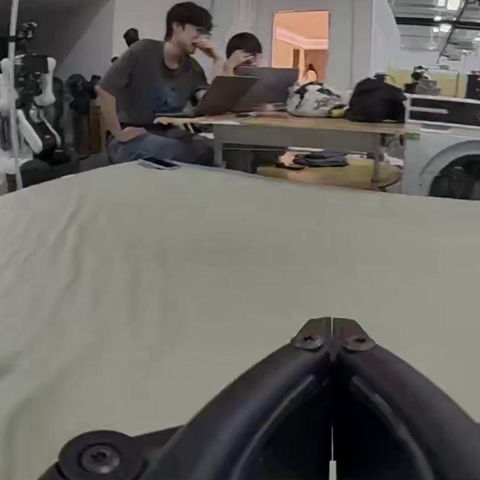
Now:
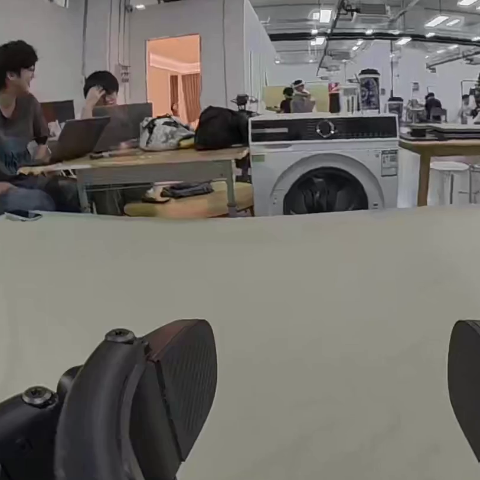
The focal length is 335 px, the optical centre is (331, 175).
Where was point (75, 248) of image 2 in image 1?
[225, 203]
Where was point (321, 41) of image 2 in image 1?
[446, 28]
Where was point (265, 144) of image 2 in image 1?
[422, 123]
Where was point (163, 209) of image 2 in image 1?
[297, 176]
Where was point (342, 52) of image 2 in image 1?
[464, 42]
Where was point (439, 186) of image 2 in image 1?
out of view
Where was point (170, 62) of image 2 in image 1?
[295, 37]
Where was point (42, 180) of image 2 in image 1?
[180, 131]
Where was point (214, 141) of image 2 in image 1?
[368, 113]
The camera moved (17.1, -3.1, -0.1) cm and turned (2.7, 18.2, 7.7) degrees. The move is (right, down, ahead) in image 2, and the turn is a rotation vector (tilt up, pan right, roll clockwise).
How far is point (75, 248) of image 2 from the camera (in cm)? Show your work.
Same point in image 1: (225, 203)
Lens distortion: too large to triangulate
Depth by eye ≈ 70.1 cm
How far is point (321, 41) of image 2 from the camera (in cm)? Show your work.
Same point in image 1: (446, 28)
Lens distortion: too large to triangulate
Depth by eye ≈ 802.6 cm
